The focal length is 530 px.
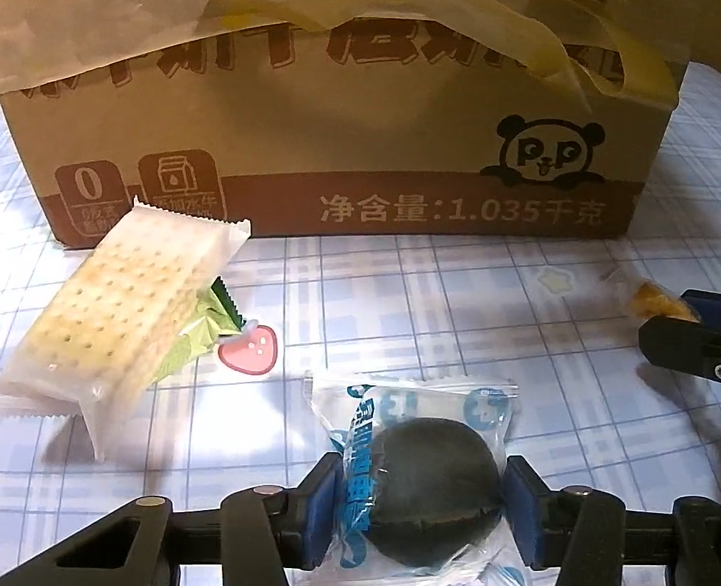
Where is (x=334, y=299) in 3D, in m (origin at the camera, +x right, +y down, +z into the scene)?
(-0.010, 0.002, 0.206)

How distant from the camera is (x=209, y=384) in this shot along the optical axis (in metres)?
0.181

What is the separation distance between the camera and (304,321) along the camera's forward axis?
0.653ft

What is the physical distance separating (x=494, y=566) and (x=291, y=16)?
176mm

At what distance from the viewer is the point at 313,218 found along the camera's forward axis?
22.1 cm

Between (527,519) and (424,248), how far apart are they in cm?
13.9

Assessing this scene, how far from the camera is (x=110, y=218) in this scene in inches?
8.56

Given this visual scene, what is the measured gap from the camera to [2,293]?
0.219m

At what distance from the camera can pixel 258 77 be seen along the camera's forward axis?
174 millimetres

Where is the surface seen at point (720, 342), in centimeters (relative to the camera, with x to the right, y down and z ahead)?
(10.7, 1.3, 13.5)

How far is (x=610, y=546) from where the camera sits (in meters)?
0.071

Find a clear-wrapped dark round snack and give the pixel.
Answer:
[434,501]

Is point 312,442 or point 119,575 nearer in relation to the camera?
point 119,575

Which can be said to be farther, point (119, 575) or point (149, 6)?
point (149, 6)

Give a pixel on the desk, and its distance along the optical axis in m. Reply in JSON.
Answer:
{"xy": [434, 300], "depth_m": 0.204}

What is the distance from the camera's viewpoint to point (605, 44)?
6.38 inches

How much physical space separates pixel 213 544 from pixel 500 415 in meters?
0.087

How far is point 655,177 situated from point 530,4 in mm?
168

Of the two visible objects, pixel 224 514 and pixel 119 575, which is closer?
pixel 119 575
